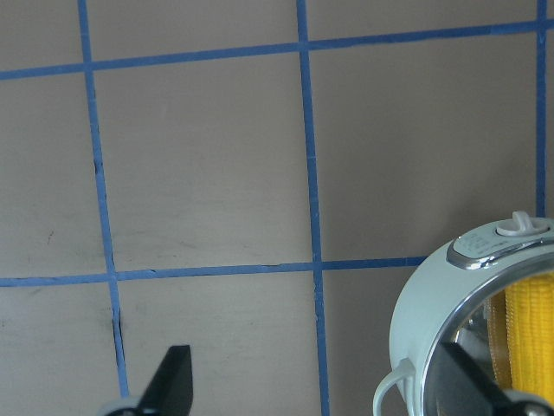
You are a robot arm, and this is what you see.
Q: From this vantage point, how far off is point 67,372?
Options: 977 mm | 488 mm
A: 488 mm
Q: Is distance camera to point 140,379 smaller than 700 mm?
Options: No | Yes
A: Yes
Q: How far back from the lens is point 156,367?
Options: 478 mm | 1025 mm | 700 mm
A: 478 mm
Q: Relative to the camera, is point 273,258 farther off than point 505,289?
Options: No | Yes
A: Yes
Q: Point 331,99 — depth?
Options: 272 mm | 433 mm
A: 433 mm
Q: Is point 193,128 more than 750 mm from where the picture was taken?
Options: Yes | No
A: No
